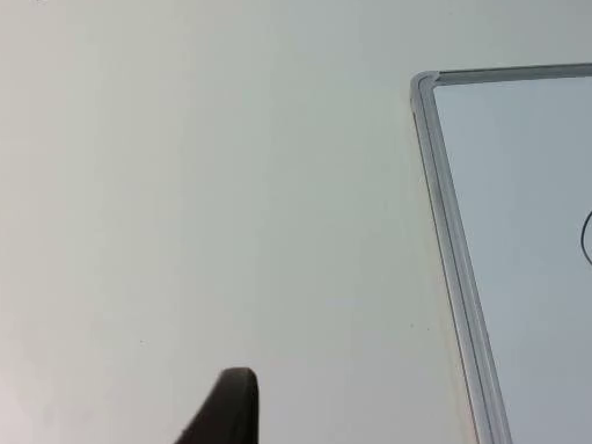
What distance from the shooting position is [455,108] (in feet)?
1.856

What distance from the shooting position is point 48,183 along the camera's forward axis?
1.764ft

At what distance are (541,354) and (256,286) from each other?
0.589 ft

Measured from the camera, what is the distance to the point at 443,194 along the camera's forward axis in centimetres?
50.8

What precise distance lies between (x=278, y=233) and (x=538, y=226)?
176 mm

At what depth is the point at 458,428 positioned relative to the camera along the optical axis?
0.397m

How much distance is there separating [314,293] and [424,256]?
0.079 meters

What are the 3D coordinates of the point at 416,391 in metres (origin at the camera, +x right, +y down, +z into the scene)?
(0.069, 0.098, 0.413)

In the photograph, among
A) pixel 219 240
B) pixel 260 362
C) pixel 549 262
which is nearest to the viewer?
pixel 260 362

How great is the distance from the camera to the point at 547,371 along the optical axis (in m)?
0.415

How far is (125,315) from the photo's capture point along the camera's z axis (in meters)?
0.458

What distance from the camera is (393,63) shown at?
614 millimetres

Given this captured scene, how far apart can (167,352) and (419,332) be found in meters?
0.156

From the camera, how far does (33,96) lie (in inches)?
23.92

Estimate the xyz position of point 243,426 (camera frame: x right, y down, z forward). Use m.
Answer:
(-0.007, 0.026, 0.092)

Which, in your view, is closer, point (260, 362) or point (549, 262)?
point (260, 362)

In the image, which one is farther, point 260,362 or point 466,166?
point 466,166

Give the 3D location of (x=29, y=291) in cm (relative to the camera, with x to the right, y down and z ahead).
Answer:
(-17.7, 4.6, 47.4)

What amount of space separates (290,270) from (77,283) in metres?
0.143

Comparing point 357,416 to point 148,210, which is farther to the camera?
point 148,210

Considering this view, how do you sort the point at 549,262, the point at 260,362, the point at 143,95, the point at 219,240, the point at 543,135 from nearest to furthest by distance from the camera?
1. the point at 260,362
2. the point at 549,262
3. the point at 219,240
4. the point at 543,135
5. the point at 143,95

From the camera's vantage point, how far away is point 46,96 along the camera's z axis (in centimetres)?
60.7

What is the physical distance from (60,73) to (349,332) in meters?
0.362
